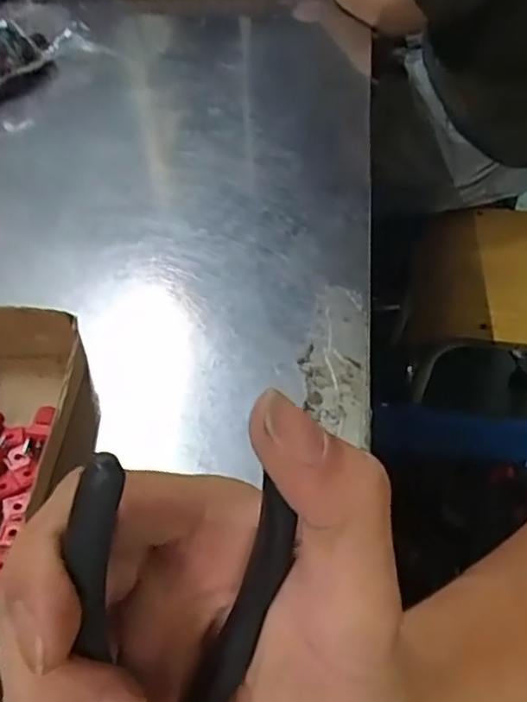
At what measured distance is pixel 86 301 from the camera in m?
0.465

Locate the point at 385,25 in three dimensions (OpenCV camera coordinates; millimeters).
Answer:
(148, -392, 848)

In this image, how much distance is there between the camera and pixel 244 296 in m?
0.463

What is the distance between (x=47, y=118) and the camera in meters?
0.739

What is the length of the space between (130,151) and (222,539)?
1.706ft

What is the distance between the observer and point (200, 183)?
0.574 meters

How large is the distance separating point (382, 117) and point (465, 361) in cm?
60.5

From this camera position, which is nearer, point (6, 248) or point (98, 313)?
point (98, 313)

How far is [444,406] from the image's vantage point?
1.550 meters

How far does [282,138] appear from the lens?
2.038ft

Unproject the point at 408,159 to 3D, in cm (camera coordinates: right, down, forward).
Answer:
(22.7, -29.8, 108.3)

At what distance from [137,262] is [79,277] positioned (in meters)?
0.043

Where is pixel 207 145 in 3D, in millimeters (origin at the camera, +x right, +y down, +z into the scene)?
(-50, -183, 622)

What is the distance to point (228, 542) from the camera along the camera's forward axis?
167mm

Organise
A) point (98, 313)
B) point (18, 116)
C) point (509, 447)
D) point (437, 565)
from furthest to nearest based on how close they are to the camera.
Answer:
point (509, 447), point (437, 565), point (18, 116), point (98, 313)

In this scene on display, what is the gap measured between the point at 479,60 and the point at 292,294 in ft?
2.268

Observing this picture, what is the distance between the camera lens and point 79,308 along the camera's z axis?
460 mm

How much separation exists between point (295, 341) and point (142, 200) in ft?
0.658

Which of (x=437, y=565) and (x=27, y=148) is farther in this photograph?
(x=437, y=565)

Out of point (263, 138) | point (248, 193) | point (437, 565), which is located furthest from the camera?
point (437, 565)

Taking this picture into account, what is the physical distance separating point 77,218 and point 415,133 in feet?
2.322

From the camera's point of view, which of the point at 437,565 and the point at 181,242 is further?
the point at 437,565

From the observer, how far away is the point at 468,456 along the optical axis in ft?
3.384
